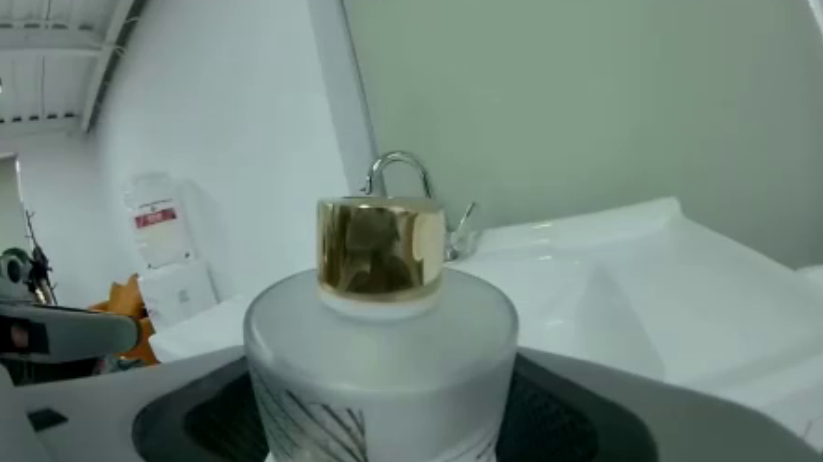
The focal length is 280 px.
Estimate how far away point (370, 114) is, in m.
0.896
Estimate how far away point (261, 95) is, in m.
0.898
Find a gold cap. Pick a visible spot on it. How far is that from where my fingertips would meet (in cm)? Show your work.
Where the fingertips would meet: at (365, 340), depth ≈ 10.7 cm
Gold cap: at (378, 245), depth ≈ 5.3 cm
Ahead = object depth − fingertip depth = 5.3 − 10.7 = -5.4 cm
Right of the fingertips ≈ 0.6 cm
Down from the fingertips ≈ -4.6 cm
Distance = √(ahead² + right² + down²) = √((-5.4)² + 0.6² + (-4.6)²) = 7.1 cm
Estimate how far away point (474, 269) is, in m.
0.559
